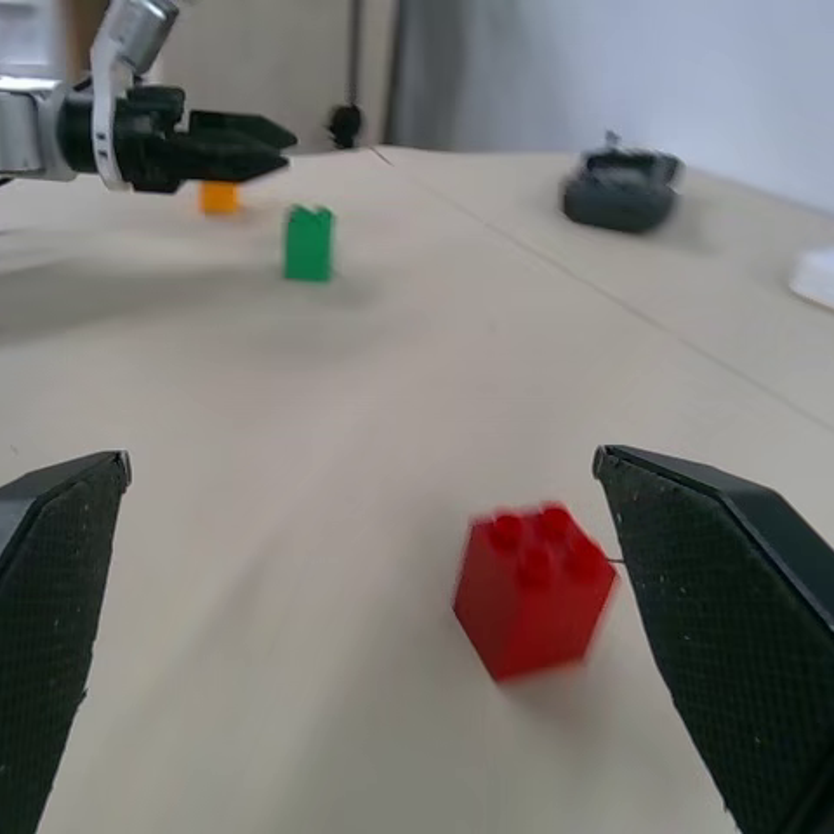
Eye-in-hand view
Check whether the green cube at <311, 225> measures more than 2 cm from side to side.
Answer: yes
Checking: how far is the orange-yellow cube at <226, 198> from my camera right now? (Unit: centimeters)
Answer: about 54.7 cm
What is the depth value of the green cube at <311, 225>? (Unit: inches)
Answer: about 17.1 in
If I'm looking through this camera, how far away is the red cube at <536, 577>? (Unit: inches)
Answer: about 7.3 in
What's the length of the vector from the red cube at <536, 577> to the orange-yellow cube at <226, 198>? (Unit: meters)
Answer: about 0.444 m
